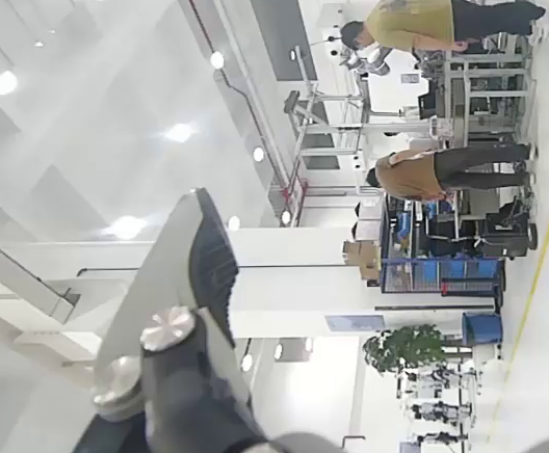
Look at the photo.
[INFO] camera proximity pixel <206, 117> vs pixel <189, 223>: pixel <189, 223>
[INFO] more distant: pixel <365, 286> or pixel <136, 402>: pixel <365, 286>
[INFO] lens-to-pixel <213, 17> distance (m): 6.50
